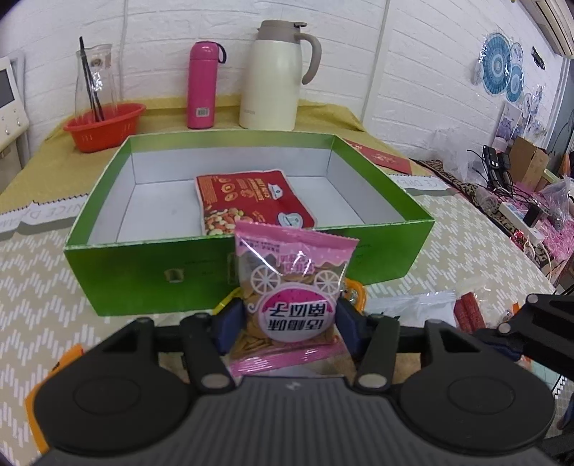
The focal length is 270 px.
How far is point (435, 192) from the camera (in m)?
0.44
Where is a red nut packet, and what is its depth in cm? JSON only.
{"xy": [248, 201], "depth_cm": 27.8}
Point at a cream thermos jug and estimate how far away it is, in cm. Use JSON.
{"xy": [274, 77], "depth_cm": 48.3}
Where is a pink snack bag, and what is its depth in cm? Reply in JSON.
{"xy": [292, 287], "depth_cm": 13.2}
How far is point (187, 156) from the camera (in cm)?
30.7
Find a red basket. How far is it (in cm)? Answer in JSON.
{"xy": [104, 125], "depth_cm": 35.3}
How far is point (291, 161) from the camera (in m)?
0.36
